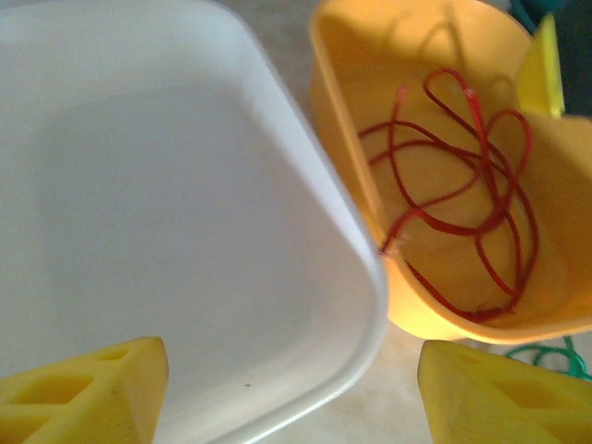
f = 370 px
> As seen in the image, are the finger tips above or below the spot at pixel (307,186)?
below
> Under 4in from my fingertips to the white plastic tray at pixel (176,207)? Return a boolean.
false
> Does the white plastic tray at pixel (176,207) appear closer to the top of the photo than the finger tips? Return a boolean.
true
